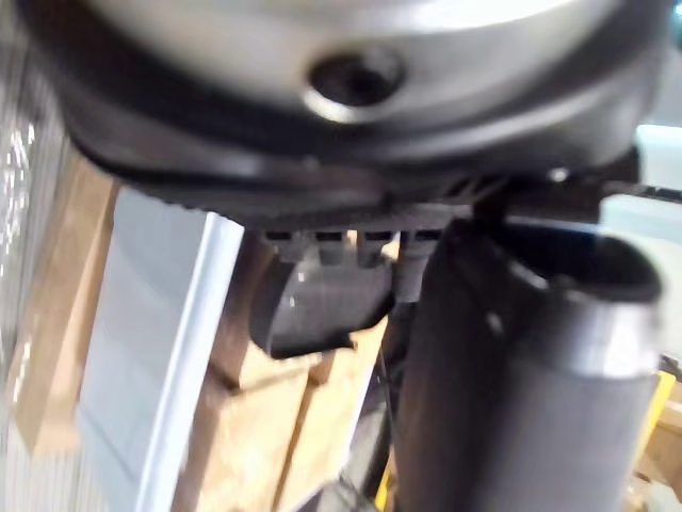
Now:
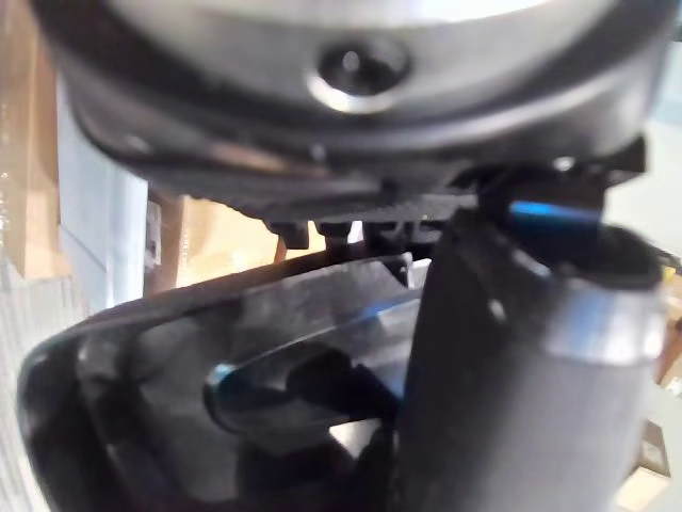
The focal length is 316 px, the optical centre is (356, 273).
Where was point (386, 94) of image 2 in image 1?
moved
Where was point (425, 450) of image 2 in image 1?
on the gripper
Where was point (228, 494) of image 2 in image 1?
out of view
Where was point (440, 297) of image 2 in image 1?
on the gripper
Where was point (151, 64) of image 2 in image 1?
on the gripper
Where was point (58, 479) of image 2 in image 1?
out of view
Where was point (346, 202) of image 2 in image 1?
on the gripper
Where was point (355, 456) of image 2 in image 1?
out of view
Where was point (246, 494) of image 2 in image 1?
out of view
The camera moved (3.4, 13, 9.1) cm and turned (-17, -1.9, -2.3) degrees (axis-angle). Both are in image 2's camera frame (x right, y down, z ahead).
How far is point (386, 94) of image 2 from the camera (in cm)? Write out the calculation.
Match in image 1: it moved, so can't triangulate
Depth: about 4.5 cm
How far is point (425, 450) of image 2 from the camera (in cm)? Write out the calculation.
Match in image 1: it moves with the camera, so can't triangulate
Depth: about 6.4 cm
